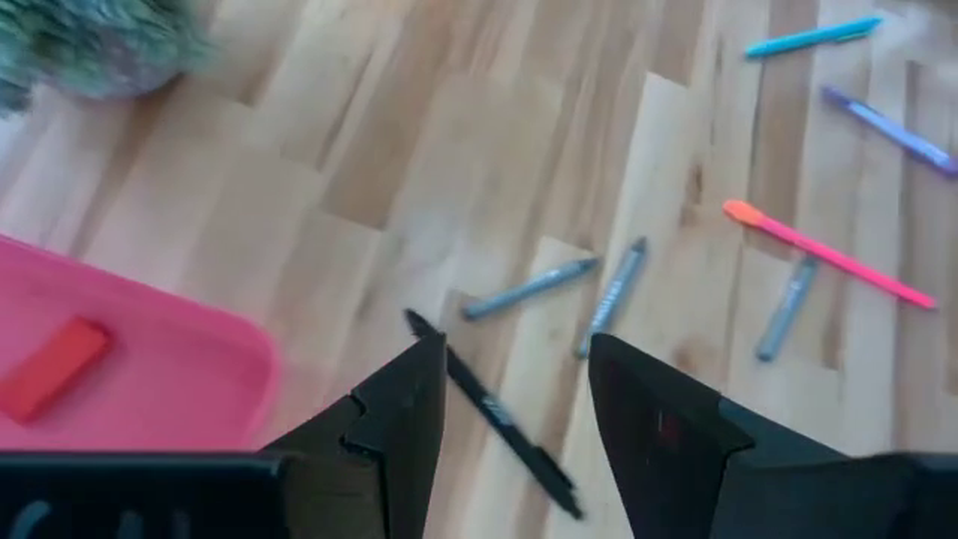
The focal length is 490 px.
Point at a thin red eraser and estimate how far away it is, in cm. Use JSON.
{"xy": [38, 381], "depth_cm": 21.8}
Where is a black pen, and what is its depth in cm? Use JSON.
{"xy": [547, 472], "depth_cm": 26.1}
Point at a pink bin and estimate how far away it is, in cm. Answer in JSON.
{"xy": [177, 391], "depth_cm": 23.6}
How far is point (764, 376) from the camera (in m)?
0.309
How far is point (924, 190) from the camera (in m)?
0.376
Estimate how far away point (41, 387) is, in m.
0.218
